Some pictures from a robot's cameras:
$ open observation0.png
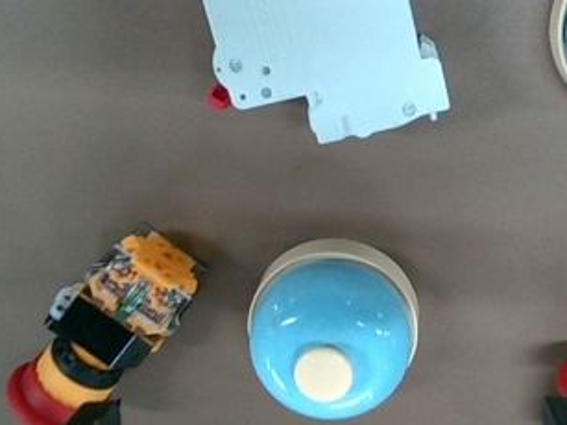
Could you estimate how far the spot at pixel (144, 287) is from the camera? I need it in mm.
260

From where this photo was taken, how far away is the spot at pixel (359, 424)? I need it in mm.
296

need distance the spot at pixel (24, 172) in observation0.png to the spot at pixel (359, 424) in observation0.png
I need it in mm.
163

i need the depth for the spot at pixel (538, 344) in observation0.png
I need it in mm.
271

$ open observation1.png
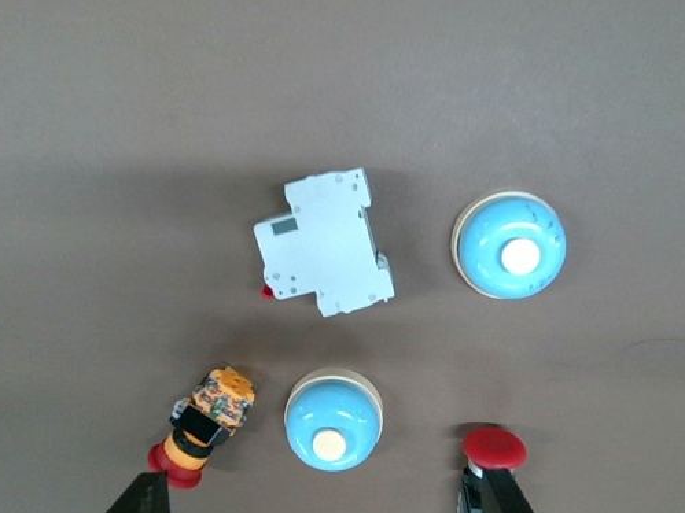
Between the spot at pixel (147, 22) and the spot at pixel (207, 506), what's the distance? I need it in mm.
316

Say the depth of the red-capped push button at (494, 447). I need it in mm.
317

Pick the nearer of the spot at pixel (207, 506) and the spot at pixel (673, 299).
spot at pixel (673, 299)

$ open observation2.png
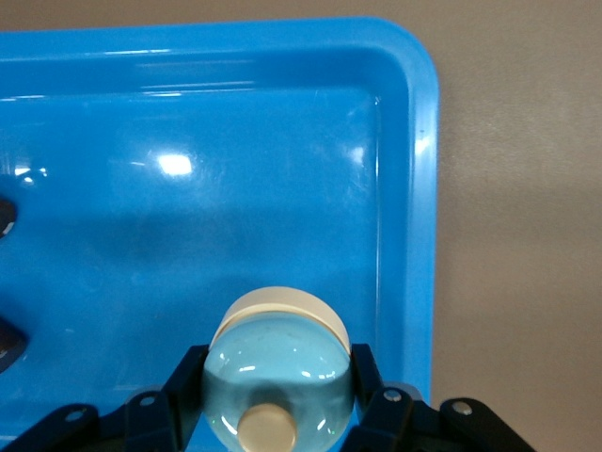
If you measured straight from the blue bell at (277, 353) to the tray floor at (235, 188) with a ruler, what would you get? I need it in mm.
111

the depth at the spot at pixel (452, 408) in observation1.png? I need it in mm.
342

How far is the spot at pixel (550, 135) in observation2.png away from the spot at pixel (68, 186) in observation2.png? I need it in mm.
276

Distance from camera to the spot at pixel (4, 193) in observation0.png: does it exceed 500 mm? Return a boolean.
false

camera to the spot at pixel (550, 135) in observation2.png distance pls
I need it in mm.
194

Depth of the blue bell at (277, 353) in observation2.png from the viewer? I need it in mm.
122

